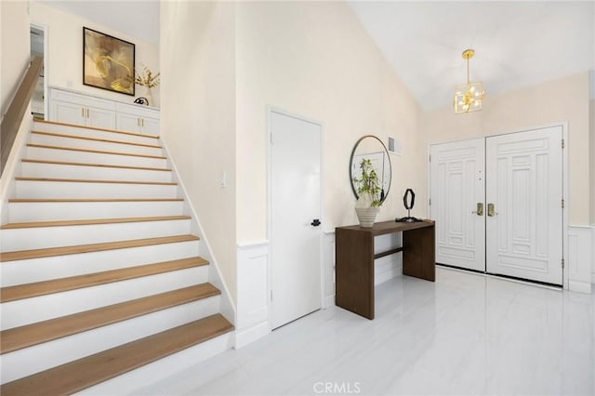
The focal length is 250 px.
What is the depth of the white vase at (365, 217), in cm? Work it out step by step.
Endpoints: (355, 209), (379, 209)
Physical size ≈ 26.4 cm
Size in the image = 379 - 355 = 24 px
Distance = focal length × physical size / size in the image = 250 × 26.4 / 24 = 275.0 cm
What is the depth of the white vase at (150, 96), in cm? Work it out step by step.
Endpoints: (146, 86), (151, 106)
Physical size ≈ 40.3 cm
Size in the image = √((151 - 146)² + (106 - 86)²) = 21 px
Distance = focal length × physical size / size in the image = 250 × 40.3 / 21 = 479.8 cm
